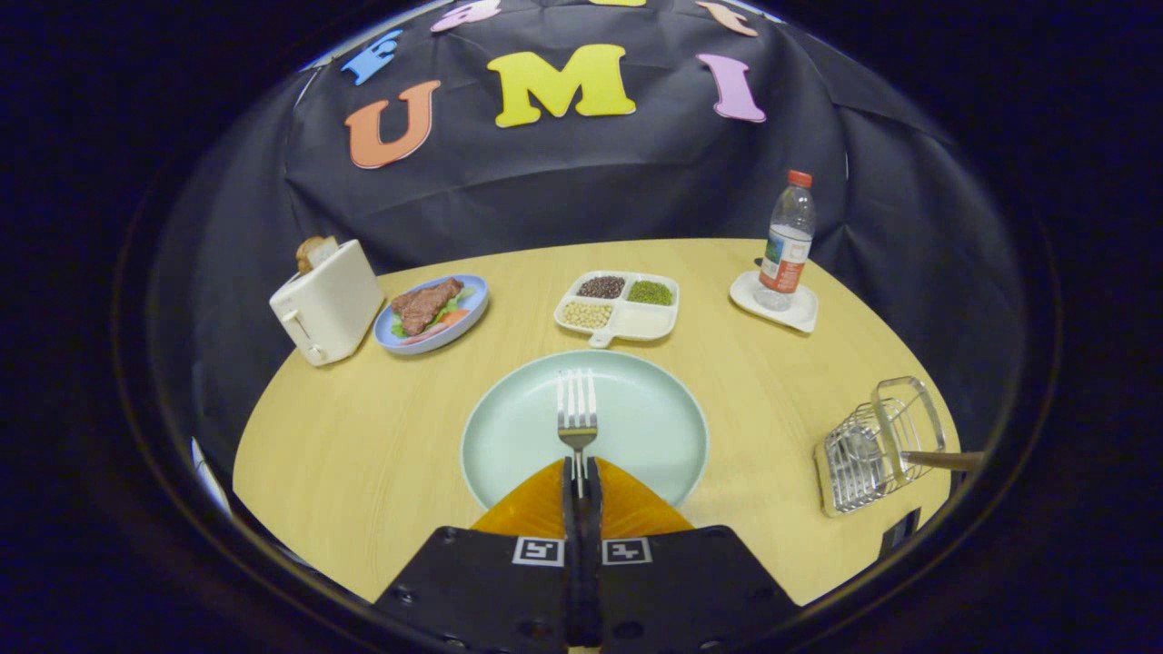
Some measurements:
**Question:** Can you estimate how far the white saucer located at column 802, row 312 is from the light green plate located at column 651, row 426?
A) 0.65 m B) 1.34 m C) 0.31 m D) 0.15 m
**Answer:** C

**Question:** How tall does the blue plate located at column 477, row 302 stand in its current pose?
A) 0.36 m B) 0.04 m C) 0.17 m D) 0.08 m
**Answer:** B

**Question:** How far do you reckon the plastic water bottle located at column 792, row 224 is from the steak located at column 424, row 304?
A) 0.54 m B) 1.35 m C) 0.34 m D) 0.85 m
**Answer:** A

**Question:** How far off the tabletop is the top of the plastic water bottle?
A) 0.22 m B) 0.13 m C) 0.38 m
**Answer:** A

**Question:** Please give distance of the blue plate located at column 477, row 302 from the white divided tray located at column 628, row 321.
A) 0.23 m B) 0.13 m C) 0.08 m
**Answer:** A

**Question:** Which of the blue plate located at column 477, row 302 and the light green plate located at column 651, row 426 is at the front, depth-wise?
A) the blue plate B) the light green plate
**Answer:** B

